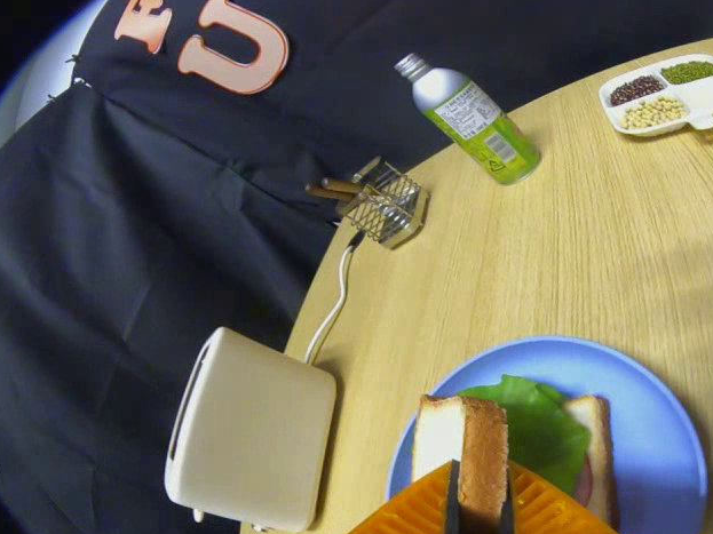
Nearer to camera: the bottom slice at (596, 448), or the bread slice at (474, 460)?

bread slice

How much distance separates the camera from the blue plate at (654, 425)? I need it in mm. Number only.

121

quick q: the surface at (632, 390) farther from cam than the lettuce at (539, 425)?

nope

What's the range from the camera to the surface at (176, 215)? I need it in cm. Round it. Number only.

105

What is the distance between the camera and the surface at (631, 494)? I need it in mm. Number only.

111

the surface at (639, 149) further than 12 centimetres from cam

yep

